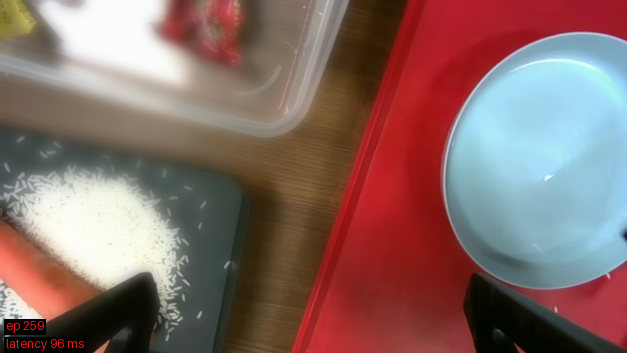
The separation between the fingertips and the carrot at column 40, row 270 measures 9 inches.
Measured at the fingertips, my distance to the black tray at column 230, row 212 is 6 inches.
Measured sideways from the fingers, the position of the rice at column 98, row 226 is 6 inches left.
